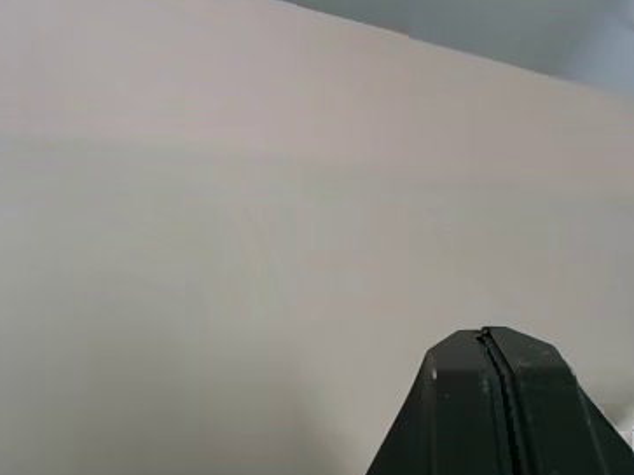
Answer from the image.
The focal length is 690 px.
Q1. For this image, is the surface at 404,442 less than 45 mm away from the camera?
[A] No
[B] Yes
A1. [A]

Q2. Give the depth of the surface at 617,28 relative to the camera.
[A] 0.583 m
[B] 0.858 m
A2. [B]

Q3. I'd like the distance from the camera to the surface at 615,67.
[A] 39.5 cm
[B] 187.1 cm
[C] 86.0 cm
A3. [C]

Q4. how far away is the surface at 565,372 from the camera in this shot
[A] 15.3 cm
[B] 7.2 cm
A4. [B]

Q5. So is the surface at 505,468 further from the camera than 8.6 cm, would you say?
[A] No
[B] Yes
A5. [A]

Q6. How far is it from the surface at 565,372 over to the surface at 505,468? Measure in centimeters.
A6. 1.6 cm

